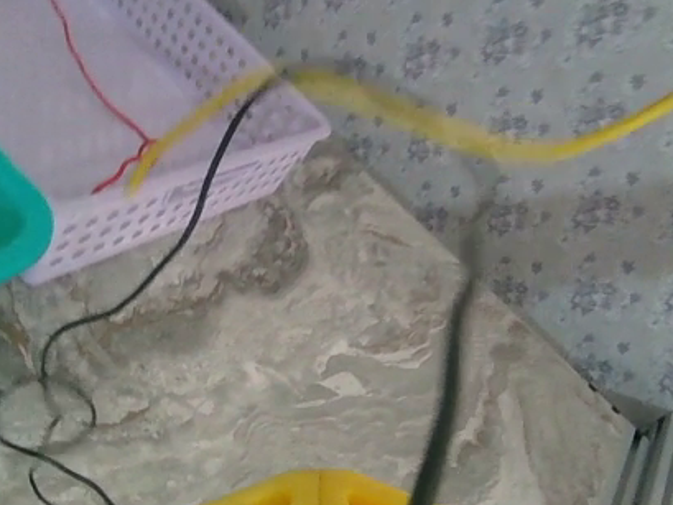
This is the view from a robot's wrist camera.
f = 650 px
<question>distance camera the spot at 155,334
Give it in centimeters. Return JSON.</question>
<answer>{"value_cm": 40.1}</answer>
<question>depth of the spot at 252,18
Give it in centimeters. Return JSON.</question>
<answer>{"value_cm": 75.8}</answer>
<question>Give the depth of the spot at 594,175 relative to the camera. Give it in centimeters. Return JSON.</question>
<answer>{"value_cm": 61.7}</answer>
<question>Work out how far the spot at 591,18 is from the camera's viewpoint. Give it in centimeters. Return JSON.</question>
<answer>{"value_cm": 57.5}</answer>
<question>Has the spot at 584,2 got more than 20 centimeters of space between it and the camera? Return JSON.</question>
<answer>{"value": true}</answer>
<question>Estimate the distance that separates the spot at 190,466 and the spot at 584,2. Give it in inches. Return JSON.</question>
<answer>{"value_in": 19.7}</answer>
